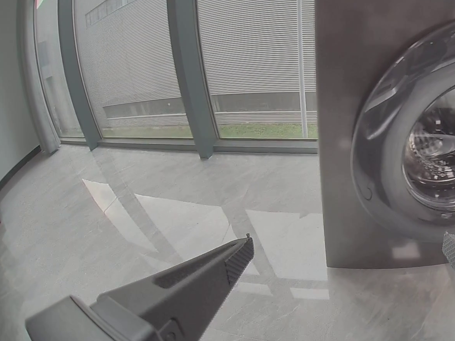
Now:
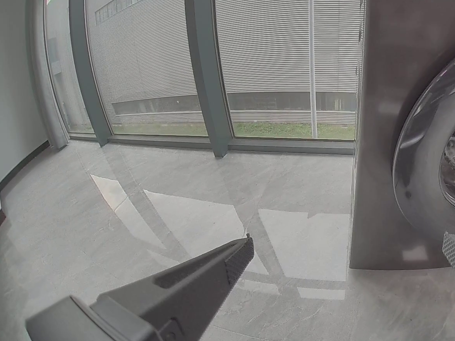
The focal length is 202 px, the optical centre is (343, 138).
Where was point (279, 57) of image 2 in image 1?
[262, 58]
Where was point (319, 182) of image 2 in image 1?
[301, 181]
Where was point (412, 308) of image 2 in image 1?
[390, 307]
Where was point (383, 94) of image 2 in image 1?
[338, 89]
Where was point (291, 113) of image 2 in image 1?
[275, 114]
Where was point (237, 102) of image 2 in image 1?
[222, 104]
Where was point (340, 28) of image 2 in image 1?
hidden
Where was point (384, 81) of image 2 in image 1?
[338, 77]
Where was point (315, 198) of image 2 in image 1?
[297, 198]
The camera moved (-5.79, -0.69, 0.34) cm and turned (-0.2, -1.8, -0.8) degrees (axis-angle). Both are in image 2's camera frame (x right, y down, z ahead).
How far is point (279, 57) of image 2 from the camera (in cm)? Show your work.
Match in image 1: (262, 58)
Lens distortion: too large to triangulate
Depth: about 98.9 cm
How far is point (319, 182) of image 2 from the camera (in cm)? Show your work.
Match in image 1: (301, 181)
Lens distortion: small
Without the rotation = (301, 181) rotated by (0.2, 1.8, 0.8) degrees = (307, 179)
Parallax in x = 307 - 319 = -12 px
Pixels from centre = 307 - 343 = -36 px
Depth = (focal length * move right - pixels from centre * move ahead) / parallax = (202 * (-5.79) - (-36) * 0.34) / (-12) = (-1169.58 - (-12.24)) / (-12) = -1157.34 / (-12) = 96.4 cm
